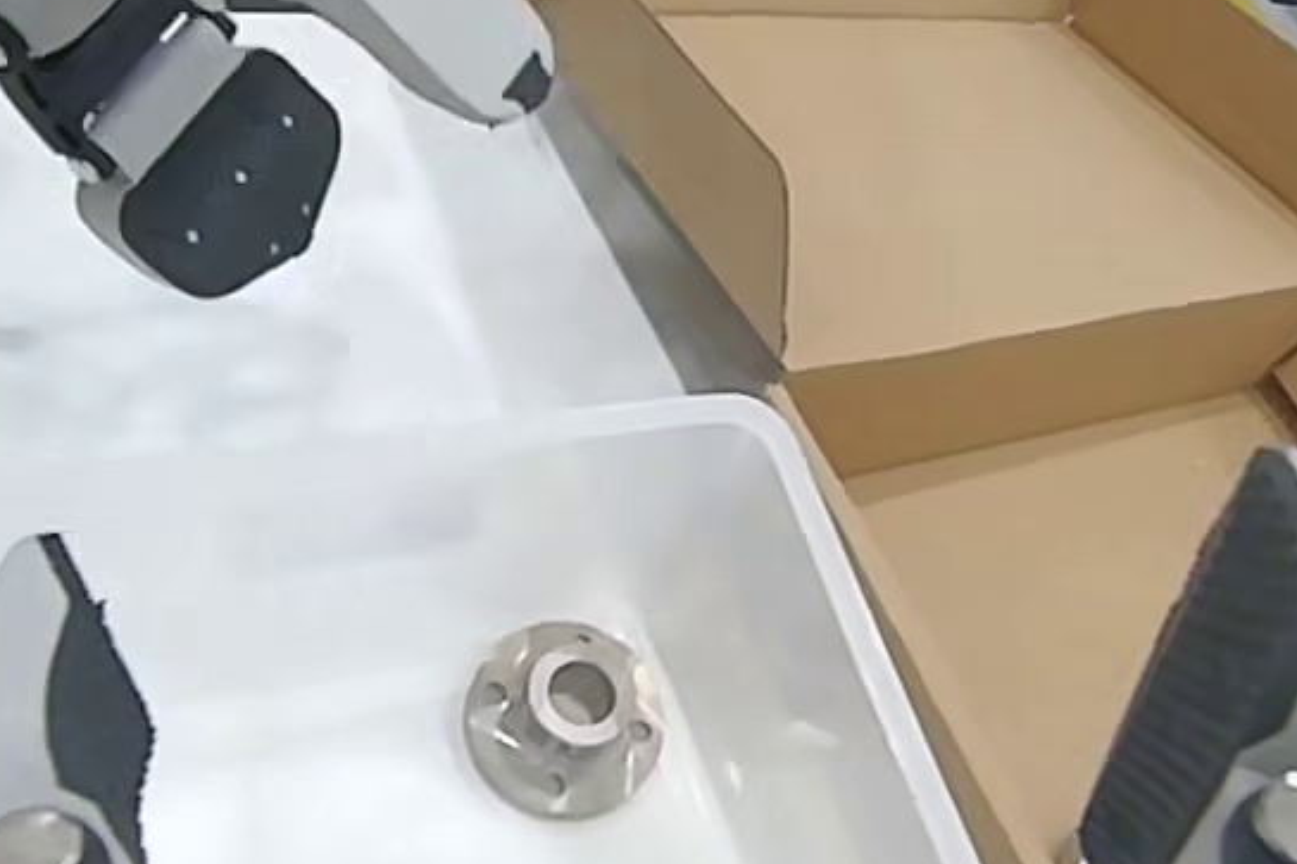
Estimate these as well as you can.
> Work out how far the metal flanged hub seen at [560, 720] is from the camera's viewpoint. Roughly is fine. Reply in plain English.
About 32 centimeters from the camera.
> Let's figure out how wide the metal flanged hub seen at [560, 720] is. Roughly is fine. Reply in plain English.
5 centimeters, roughly.
